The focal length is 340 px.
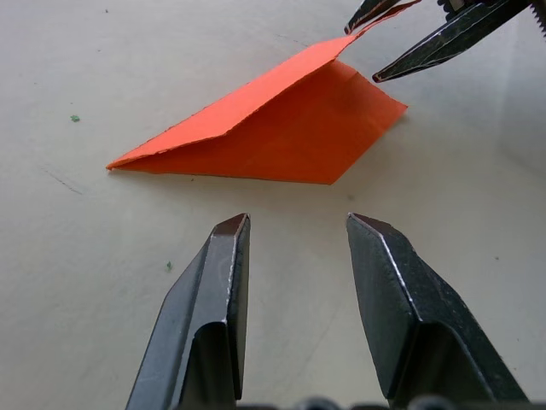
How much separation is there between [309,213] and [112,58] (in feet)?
0.440

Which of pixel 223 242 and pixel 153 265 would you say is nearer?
pixel 223 242

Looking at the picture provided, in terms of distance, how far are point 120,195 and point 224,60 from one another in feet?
0.335

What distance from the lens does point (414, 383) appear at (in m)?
0.064

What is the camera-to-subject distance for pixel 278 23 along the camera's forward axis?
8.66 inches

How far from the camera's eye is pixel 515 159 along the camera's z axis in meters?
0.199

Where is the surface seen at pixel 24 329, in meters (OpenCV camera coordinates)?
(-0.081, 0.041, 0.108)

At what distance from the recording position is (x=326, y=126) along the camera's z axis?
181 mm

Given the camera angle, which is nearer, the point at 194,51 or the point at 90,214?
the point at 90,214

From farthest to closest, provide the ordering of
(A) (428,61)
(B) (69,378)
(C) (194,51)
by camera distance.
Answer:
(C) (194,51) > (A) (428,61) > (B) (69,378)

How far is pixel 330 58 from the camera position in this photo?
0.483ft

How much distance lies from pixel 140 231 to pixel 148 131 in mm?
51

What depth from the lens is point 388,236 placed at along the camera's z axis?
77 millimetres

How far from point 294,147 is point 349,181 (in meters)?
0.032

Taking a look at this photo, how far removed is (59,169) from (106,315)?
0.218ft

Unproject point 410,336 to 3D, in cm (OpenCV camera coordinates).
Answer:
(2.5, 2.4, 6.0)

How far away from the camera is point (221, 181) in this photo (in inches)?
5.96

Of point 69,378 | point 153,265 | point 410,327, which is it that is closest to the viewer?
point 410,327

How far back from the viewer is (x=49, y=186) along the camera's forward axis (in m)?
0.135

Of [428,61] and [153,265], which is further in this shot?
[428,61]

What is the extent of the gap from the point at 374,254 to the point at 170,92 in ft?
0.459

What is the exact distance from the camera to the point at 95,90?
16.4cm

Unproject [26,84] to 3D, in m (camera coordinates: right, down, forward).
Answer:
(-0.118, -0.058, 0.159)
